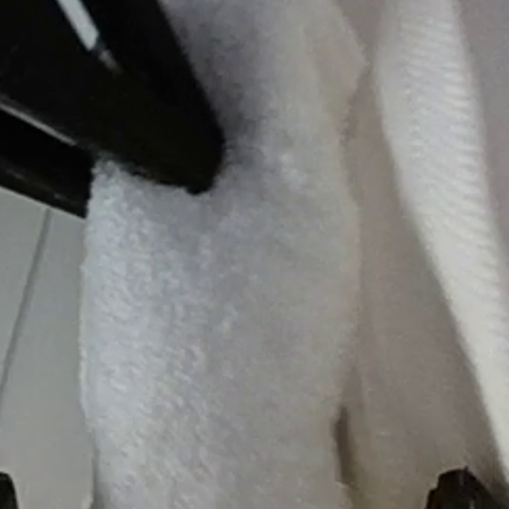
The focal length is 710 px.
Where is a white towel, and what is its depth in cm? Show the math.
Pixel: (217, 293)
Endpoints: (84, 297), (356, 300)
Apparent size = √((356 − 84)² + (300 − 297)²) = 272 px
Physical size ≈ 4.2 cm
Distance = focal length × physical size / apparent size = 710 × 4.2 / 272 = 11.0 cm
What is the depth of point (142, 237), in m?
0.106
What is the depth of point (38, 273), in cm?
18.7
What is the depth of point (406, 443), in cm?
11.5
